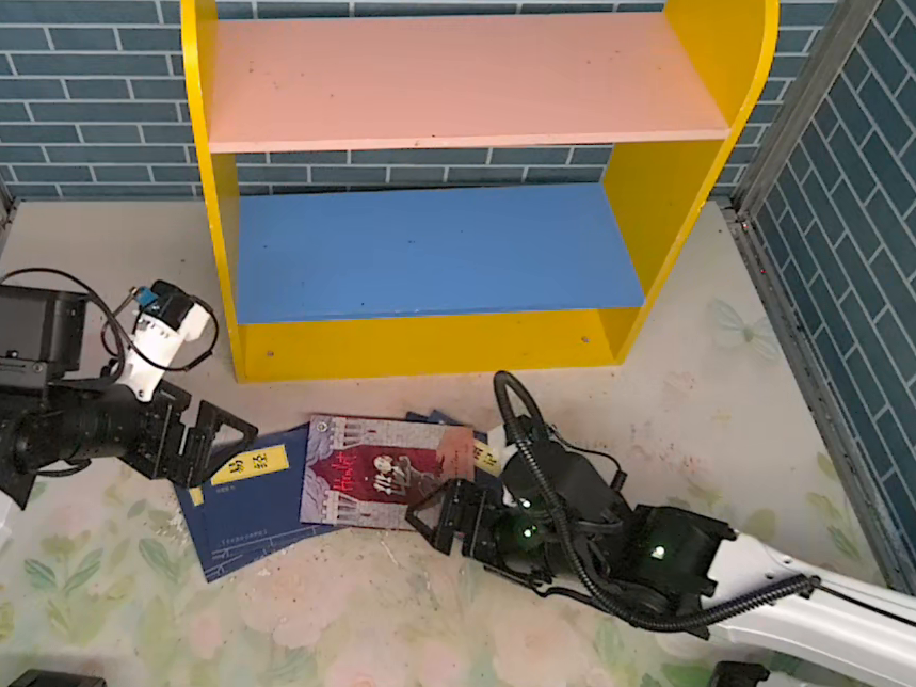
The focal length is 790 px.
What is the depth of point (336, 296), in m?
0.925
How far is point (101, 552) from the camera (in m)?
0.892
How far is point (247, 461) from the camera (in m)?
0.939
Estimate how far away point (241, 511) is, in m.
0.907
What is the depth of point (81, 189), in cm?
127.4
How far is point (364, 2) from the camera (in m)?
1.020
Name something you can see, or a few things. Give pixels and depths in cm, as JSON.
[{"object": "yellow pink blue bookshelf", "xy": [332, 281], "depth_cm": 93.9}]
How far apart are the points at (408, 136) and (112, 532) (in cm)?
56.8
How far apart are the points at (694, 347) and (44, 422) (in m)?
0.877
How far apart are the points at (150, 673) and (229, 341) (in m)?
0.368
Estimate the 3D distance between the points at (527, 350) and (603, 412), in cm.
12.3
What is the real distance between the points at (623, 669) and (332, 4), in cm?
84.3
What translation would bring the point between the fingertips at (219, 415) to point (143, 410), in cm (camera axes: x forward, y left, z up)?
-9.1, 4.6, 2.1
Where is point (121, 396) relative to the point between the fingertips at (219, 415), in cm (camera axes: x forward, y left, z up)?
-9.8, 6.1, 3.3
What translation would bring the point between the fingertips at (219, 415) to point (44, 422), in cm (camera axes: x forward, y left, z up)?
-19.9, 8.3, 3.1
